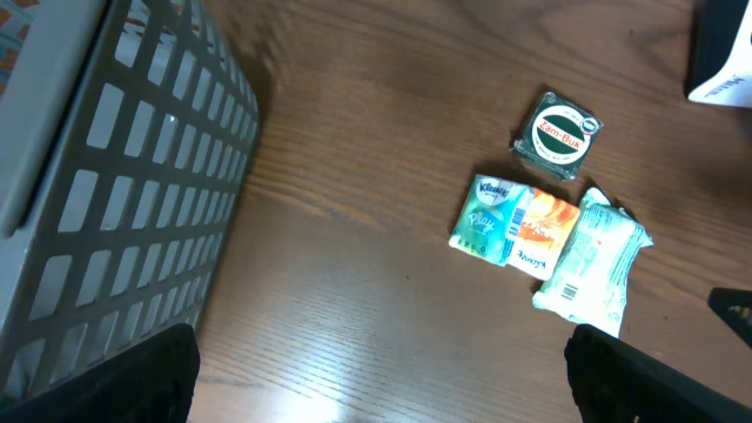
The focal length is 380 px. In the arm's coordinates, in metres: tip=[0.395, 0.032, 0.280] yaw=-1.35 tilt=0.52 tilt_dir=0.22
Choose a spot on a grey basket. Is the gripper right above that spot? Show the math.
Grey basket: at (121, 183)
Going straight down, the gripper lands at: (378, 265)
Offset right in the picture ≈ -0.122 m
Offset up in the picture ≈ 0.052 m
Picture right, in the arm's axes = (cos(yaw), sin(yaw)) = (cos(-1.35), sin(-1.35)) = (0.219, -0.976)
Picture up, in the arm's axes = (-sin(yaw), cos(yaw)) = (0.976, 0.219)
Move = offset right × picture right + offset up × picture up = -0.122 × (0.219, -0.976) + 0.052 × (0.976, 0.219) = (0.024, 0.130) m
Target = tip + move = (0.395, 0.032) + (0.024, 0.130) = (0.419, 0.162) m
Length of the move = √(0.024² + 0.130²) = 0.132 m
Lined up (within 0.02 m)? 0.132 ≥ 0.02, so no
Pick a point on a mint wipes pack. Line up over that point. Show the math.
Mint wipes pack: at (497, 201)
Going straight down, the gripper lands at: (378, 265)
Offset right in the picture ≈ 0.107 m
Offset up in the picture ≈ 0.060 m
Picture right, in the arm's axes = (cos(yaw), sin(yaw)) = (cos(-1.35), sin(-1.35)) = (0.219, -0.976)
Picture up, in the arm's axes = (-sin(yaw), cos(yaw)) = (0.976, 0.219)
Move = offset right × picture right + offset up × picture up = 0.107 × (0.219, -0.976) + 0.060 × (0.976, 0.219) = (0.082, -0.091) m
Target = tip + move = (0.395, 0.032) + (0.082, -0.091) = (0.477, -0.059) m
Length of the move = √(0.082² + (-0.091)²) = 0.122 m
Lined up already (within 0.02 m)? 0.122 ≥ 0.02, so no
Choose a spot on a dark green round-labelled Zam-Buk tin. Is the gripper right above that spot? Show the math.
Dark green round-labelled Zam-Buk tin: at (562, 128)
Going straight down, the gripper lands at: (378, 265)
Offset right in the picture ≈ 0.174 m
Offset up in the picture ≈ 0.131 m
Picture right, in the arm's axes = (cos(yaw), sin(yaw)) = (cos(-1.35), sin(-1.35)) = (0.219, -0.976)
Picture up, in the arm's axes = (-sin(yaw), cos(yaw)) = (0.976, 0.219)
Move = offset right × picture right + offset up × picture up = 0.174 × (0.219, -0.976) + 0.131 × (0.976, 0.219) = (0.166, -0.141) m
Target = tip + move = (0.395, 0.032) + (0.166, -0.141) = (0.561, -0.109) m
Length of the move = √(0.166² + (-0.141)²) = 0.218 m
Lined up (within 0.02 m)? 0.218 ≥ 0.02, so no
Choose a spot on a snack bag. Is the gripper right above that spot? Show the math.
Snack bag: at (583, 293)
Going straight down, the gripper lands at: (378, 265)
Offset right in the picture ≈ 0.189 m
Offset up in the picture ≈ -0.023 m
Picture right, in the arm's axes = (cos(yaw), sin(yaw)) = (cos(-1.35), sin(-1.35)) = (0.219, -0.976)
Picture up, in the arm's axes = (-sin(yaw), cos(yaw)) = (0.976, 0.219)
Move = offset right × picture right + offset up × picture up = 0.189 × (0.219, -0.976) + (-0.023) × (0.976, 0.219) = (0.019, -0.190) m
Target = tip + move = (0.395, 0.032) + (0.019, -0.190) = (0.414, -0.158) m
Length of the move = √(0.019² + (-0.190)²) = 0.191 m
Lined up (within 0.02 m)? 0.191 ≥ 0.02, so no
